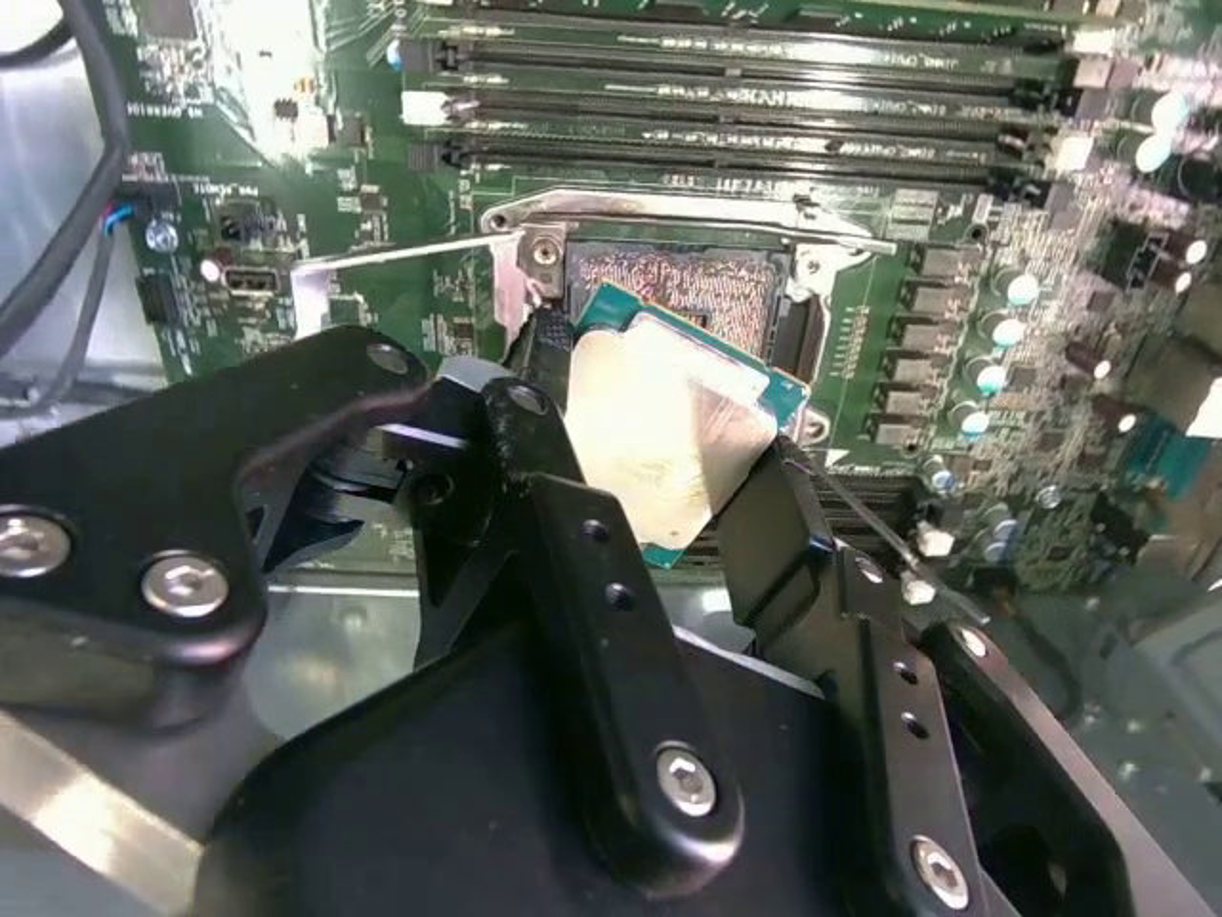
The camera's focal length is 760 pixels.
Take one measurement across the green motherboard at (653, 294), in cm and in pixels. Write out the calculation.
True size ~ 28.9 cm
Opposite edges: (140, 294), (1201, 294)
Size in the image = 1201 - 140 = 1061 px
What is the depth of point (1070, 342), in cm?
21.6
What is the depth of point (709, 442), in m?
0.145
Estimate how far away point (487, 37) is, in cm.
17.0
